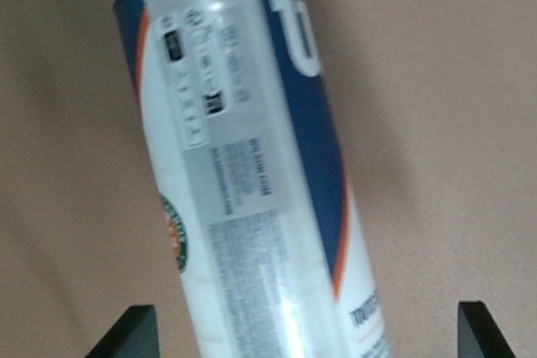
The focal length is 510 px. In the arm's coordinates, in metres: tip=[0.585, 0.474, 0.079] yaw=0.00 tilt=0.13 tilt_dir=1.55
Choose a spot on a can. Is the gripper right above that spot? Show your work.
Can: pixel (263, 242)
Spot straight below the gripper: (308, 308)
Error right in the image ≈ -0.015 m
Error up in the image ≈ 0.022 m
Image right, in the arm's axes = (cos(yaw), sin(yaw)) = (cos(0.00), sin(0.00)) = (1.000, 0.000)
Image up, in the arm's axes = (-sin(yaw), cos(yaw)) = (0.000, 1.000)
Move = error right * image right + error up * image up = -0.015 * (1.000, 0.000) + 0.022 * (0.000, 1.000) = (-0.015, 0.022) m
New position = tip + move = (0.585, 0.474) + (-0.015, 0.022) = (0.570, 0.496) m
Distance to move = sqrt((-0.015)^2 + 0.022^2) = 0.027 m
Lined up (within 0.02 m)? 0.027 >= 0.02, so no
